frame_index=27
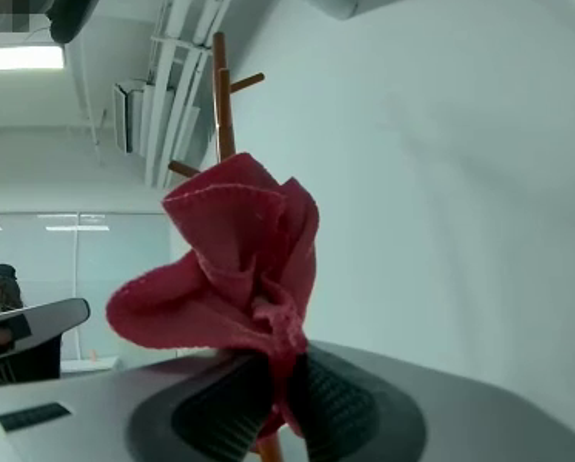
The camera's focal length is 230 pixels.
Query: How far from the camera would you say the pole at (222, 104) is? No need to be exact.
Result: 34 centimetres
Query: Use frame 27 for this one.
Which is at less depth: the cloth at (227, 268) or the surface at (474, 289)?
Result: The cloth at (227, 268)
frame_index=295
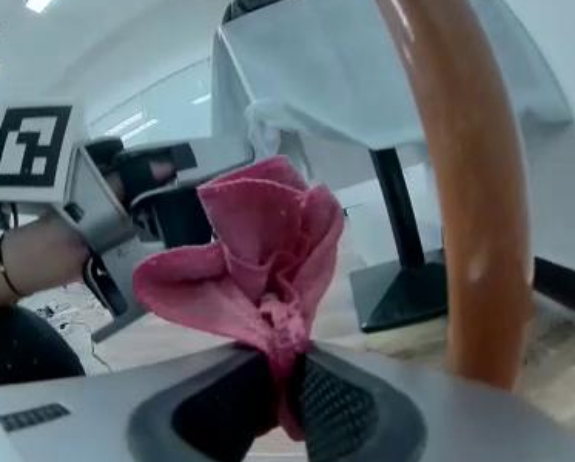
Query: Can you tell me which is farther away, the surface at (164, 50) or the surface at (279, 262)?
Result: The surface at (164, 50)
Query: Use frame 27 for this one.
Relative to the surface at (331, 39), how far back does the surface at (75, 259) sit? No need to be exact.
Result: 111 centimetres
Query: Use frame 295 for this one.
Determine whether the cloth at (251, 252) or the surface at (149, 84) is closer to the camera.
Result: The cloth at (251, 252)
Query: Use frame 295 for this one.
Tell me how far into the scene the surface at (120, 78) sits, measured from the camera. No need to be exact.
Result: 230 centimetres
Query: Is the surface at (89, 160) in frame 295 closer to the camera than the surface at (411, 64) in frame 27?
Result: Yes
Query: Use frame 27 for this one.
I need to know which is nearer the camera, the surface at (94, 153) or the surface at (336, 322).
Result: The surface at (336, 322)
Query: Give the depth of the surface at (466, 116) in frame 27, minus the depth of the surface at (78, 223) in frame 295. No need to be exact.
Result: 29 centimetres
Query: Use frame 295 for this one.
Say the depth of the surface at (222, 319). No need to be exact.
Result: 9 centimetres
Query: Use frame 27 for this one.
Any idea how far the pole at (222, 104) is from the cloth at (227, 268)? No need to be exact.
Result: 34 centimetres
